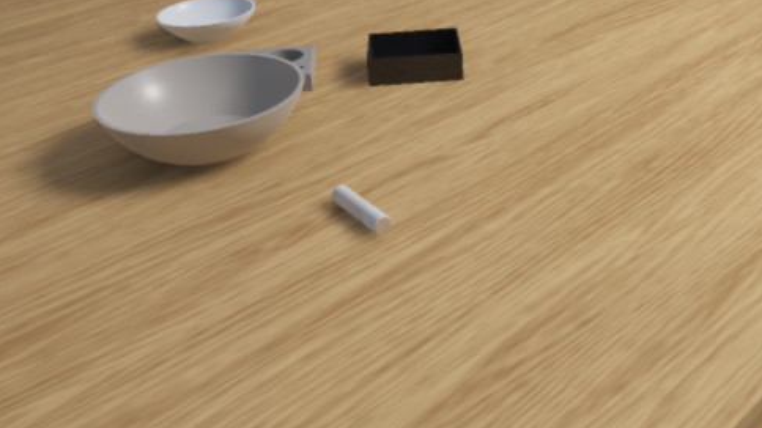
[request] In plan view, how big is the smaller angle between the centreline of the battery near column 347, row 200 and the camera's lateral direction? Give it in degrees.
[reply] About 57°.
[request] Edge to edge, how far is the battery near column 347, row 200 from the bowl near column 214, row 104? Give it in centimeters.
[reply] About 6.5 cm.
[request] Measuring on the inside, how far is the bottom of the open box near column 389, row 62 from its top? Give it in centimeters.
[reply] About 1.9 cm.
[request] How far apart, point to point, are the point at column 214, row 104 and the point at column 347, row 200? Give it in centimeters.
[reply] About 17.4 cm.
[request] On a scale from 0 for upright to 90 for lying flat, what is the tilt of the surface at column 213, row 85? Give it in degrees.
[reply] About 39°.
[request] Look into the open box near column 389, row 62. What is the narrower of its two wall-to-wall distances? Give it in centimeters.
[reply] About 5.5 cm.
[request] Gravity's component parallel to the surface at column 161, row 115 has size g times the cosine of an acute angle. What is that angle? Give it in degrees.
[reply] About 49°.
